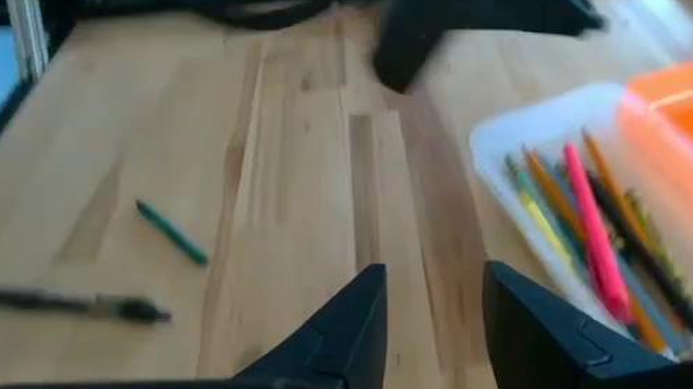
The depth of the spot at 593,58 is 0.422 meters.
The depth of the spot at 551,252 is 0.279 meters.
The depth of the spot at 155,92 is 0.462 meters.
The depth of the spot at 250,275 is 0.309 meters.
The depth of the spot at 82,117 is 0.448 meters.
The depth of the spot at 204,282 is 0.310 meters.
